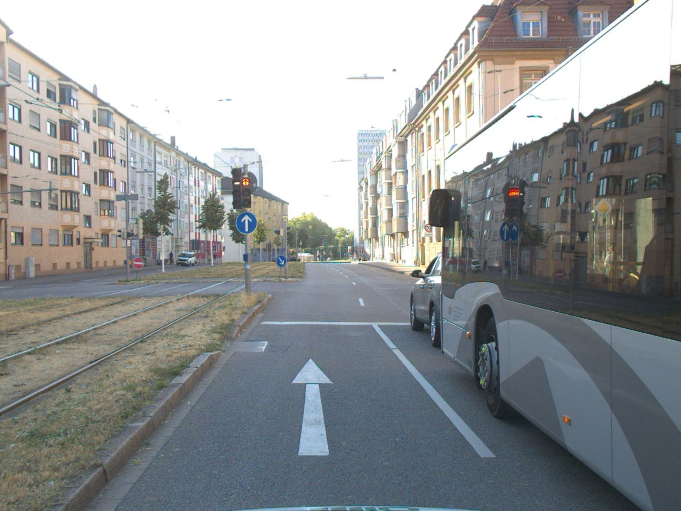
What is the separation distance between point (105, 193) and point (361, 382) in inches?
2459

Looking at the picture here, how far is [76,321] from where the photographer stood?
15.9 meters

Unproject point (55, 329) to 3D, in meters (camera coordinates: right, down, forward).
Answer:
(-5.93, 1.47, 14.24)

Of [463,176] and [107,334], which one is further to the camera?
[107,334]

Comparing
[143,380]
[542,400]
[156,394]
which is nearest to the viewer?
[542,400]

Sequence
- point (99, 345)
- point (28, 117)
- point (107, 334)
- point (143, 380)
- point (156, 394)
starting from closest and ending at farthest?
1. point (156, 394)
2. point (143, 380)
3. point (99, 345)
4. point (107, 334)
5. point (28, 117)

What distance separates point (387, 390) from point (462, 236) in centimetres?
187

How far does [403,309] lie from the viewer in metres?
18.9

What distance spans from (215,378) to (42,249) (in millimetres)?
48337

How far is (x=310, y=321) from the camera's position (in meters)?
15.5

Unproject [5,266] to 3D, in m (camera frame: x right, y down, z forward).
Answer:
(-22.52, 0.72, 45.88)

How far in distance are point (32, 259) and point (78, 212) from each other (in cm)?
912

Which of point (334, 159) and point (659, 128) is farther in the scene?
point (334, 159)

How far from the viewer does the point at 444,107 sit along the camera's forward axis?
4713 centimetres

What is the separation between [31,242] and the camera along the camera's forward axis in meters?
50.0

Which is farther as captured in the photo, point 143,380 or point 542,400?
point 143,380

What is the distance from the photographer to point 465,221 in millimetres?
7941

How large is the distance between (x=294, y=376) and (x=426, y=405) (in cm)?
209

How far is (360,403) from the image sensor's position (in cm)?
731

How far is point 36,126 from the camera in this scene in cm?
5144

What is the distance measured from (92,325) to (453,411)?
1042cm

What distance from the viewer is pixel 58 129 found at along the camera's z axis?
55.8 metres

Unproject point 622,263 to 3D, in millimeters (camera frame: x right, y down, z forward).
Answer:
(3120, 83, 7663)
